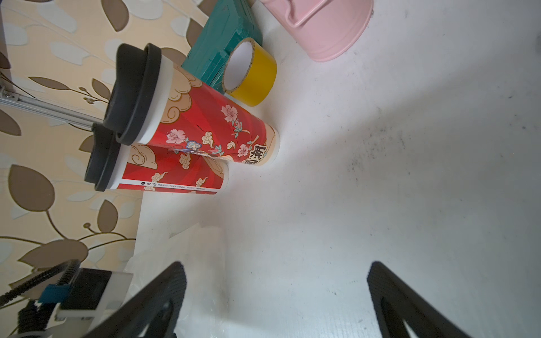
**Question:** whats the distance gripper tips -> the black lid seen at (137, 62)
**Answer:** 6.9 inches

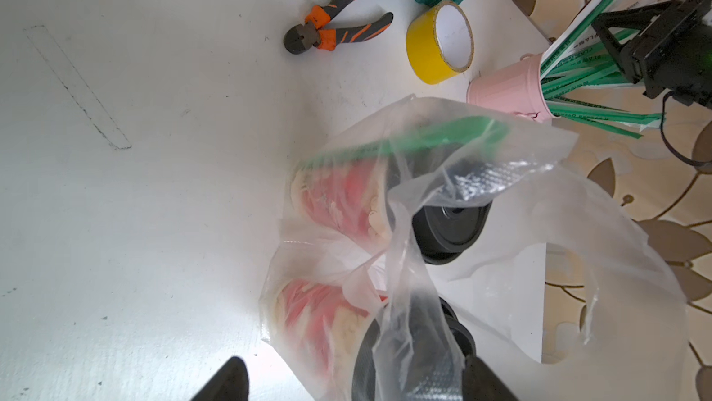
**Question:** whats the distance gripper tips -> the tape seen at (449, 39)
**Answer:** 17.5 inches

